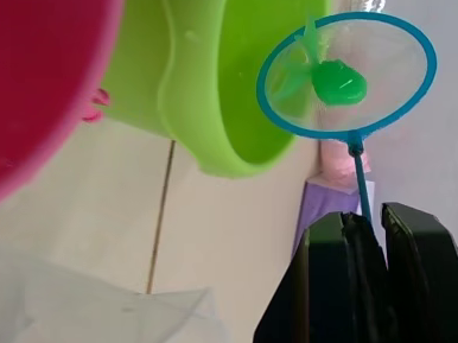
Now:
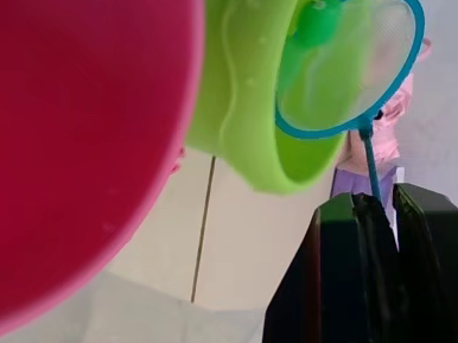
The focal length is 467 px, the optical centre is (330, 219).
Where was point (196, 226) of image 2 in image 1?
[150, 221]
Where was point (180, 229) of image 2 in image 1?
[133, 223]
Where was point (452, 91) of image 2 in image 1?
[424, 108]
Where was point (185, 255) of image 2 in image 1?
[138, 252]
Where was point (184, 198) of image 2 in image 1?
[137, 191]
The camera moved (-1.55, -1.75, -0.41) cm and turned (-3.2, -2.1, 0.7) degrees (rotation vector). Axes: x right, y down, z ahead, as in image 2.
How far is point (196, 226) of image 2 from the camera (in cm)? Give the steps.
Same point in image 1: (150, 221)
Lens distortion: small
Corrected for the turn = (150, 221) rotated by (3.2, 2.1, -0.7) degrees = (169, 197)
Shift in y = 197 − 226 = -29 px
Pixels from centre = 197 − 219 = -22 px
Depth = (focal length × move down − pixels from centre × move ahead) ÷ shift = (467 × (-1.75) − (-22) × (-0.41)) ÷ (-29) = (-817.25 − 9.02) ÷ (-29) = -826.27 ÷ (-29) = 28.5 cm
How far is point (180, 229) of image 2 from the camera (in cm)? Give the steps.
Same point in image 1: (133, 223)
Lens distortion: small
Corrected for the turn = (133, 223) rotated by (3.2, 2.1, -0.7) degrees = (153, 199)
Shift in y = 199 − 229 = -30 px
Pixels from centre = 199 − 219 = -20 px
Depth = (focal length × move down − pixels from centre × move ahead) ÷ shift = (467 × (-1.75) − (-20) × (-0.41)) ÷ (-30) = (-817.25 − 8.2) ÷ (-30) = -825.45 ÷ (-30) = 27.5 cm
